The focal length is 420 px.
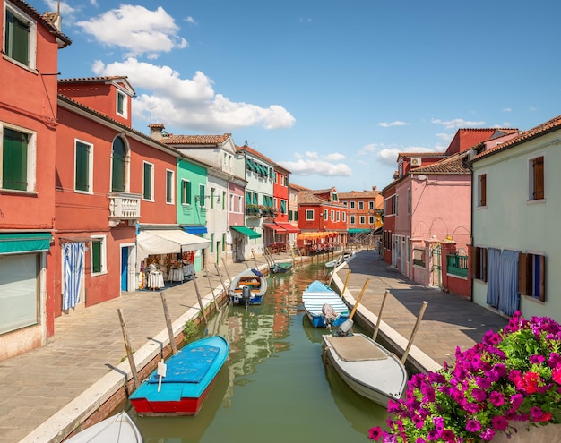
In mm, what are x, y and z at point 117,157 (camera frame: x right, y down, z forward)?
(-6490, -2575, 16562)

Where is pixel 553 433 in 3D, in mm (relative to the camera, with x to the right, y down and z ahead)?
(2139, 1665, 3254)

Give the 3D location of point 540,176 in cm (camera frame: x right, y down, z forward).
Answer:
(743, -128, 1184)

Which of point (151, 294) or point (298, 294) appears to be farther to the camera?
point (298, 294)

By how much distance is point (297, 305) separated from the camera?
19906mm

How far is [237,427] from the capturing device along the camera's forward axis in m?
7.96

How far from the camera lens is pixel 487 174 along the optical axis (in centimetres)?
1511

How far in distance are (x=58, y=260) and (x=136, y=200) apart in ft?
15.7

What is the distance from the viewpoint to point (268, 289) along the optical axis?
24.3 meters

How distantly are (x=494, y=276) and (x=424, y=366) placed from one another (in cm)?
671

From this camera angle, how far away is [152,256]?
67.4 ft

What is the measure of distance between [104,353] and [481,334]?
9.61 m

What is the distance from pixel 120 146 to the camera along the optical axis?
16750 mm

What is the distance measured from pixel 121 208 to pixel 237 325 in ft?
20.6

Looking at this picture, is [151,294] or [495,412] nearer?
[495,412]

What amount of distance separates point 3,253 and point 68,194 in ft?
16.3

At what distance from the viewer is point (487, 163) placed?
14992mm

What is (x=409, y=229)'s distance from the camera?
2375 centimetres

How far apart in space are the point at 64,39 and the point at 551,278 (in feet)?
46.2

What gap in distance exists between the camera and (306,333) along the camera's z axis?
48.8 ft

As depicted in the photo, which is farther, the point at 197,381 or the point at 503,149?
the point at 503,149

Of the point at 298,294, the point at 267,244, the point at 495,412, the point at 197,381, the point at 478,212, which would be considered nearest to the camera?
the point at 495,412

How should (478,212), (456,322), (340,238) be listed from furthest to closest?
1. (340,238)
2. (478,212)
3. (456,322)
